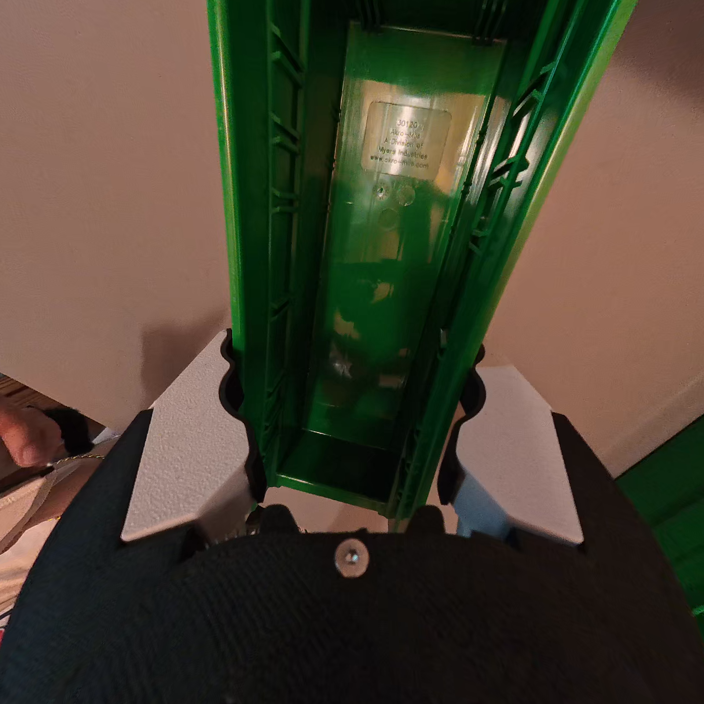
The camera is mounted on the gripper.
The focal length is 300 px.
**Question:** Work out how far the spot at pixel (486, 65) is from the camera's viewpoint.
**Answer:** It's roughly 5.2 in from the lens.

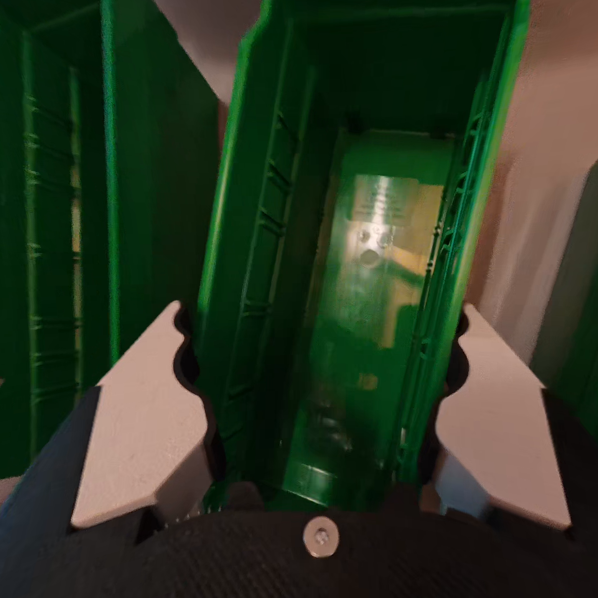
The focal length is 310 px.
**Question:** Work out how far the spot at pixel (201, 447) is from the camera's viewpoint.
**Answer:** It's roughly 2.7 in from the lens.

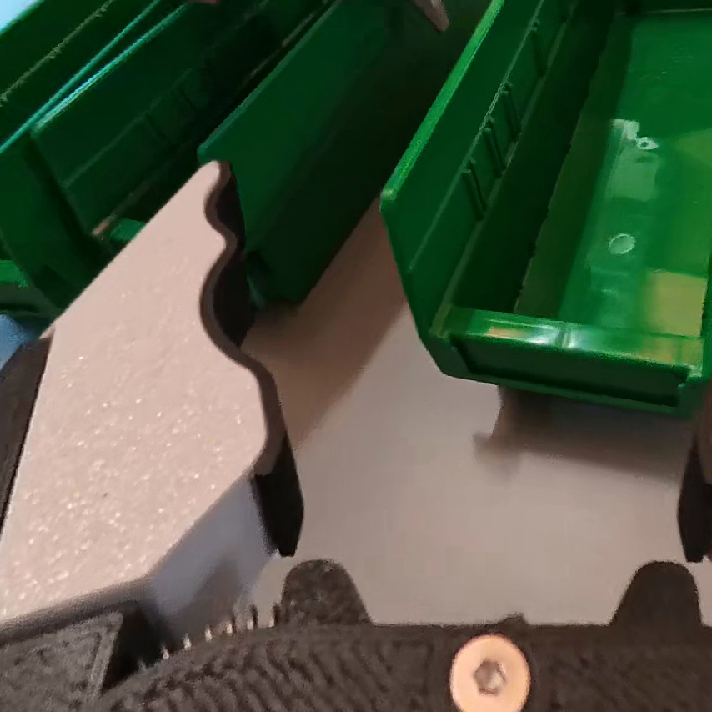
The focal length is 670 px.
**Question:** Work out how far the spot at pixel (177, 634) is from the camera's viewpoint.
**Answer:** It's roughly 3.0 in from the lens.

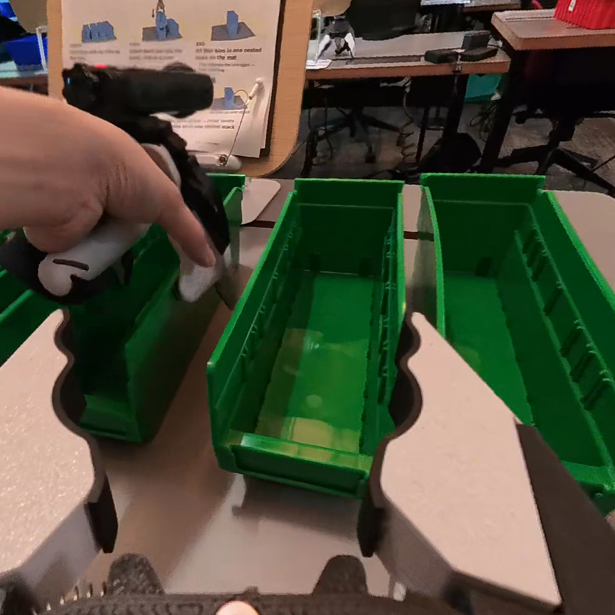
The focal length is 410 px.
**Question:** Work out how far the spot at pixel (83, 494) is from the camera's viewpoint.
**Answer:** It's roughly 2.4 in from the lens.

